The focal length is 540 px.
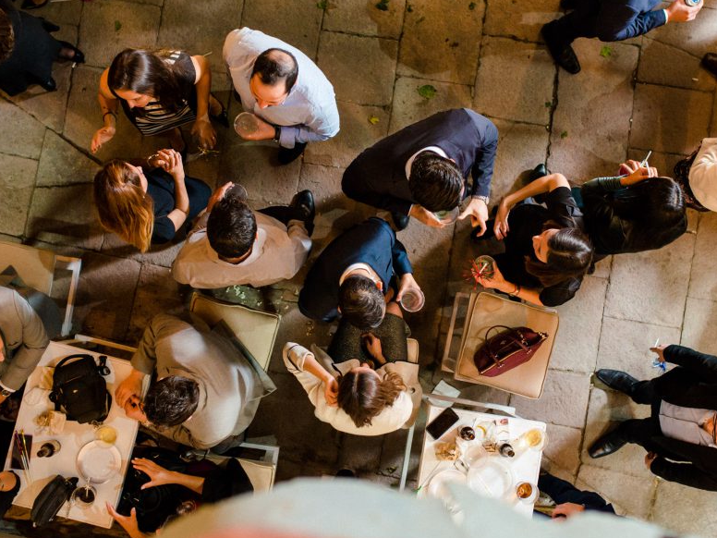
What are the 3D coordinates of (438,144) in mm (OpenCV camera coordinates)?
(427, -658, 2844)

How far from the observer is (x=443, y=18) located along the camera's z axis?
13.2ft

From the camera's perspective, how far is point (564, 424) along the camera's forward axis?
12.9ft

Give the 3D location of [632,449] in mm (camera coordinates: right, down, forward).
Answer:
(2042, 1346, 3899)

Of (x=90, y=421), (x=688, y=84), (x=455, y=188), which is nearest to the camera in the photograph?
(x=455, y=188)

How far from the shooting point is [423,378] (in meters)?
3.98

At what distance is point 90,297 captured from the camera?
410cm

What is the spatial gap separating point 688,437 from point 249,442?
283 centimetres

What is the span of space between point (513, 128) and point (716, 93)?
1.59m

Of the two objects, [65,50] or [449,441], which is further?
[65,50]

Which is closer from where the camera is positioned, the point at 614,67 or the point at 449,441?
the point at 449,441

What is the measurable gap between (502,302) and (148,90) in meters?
2.38

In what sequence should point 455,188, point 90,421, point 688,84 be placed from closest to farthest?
point 455,188 < point 90,421 < point 688,84

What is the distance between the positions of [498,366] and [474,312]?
367 mm

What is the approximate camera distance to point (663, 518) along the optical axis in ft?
12.6

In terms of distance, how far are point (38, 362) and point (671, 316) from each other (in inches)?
170

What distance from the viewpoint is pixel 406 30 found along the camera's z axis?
13.3 ft

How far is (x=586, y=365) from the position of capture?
394 cm

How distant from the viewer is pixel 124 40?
4.12m

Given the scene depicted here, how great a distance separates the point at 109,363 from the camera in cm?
332

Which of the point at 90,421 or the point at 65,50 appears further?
the point at 65,50

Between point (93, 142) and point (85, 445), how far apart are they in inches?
73.1

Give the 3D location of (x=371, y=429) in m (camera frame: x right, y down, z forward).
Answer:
(0.08, 0.92, 3.10)
